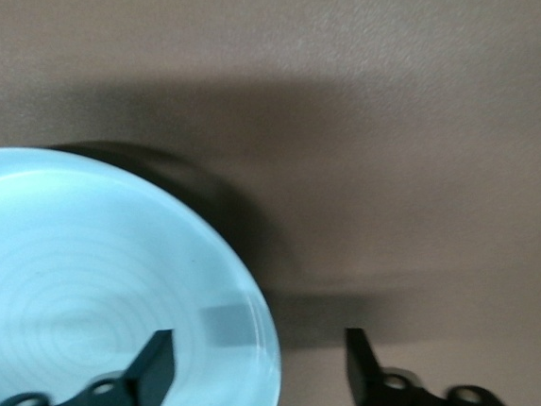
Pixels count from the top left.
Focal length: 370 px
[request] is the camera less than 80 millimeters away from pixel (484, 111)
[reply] No
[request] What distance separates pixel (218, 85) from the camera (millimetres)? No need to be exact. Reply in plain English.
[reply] Pixel (218, 85) is at a depth of 137 millimeters.
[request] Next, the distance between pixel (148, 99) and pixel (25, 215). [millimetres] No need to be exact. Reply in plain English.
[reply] The vector from pixel (148, 99) to pixel (25, 215) has a length of 74 millimeters.
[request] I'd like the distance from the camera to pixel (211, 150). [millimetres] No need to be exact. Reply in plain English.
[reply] The depth of pixel (211, 150) is 145 millimeters.
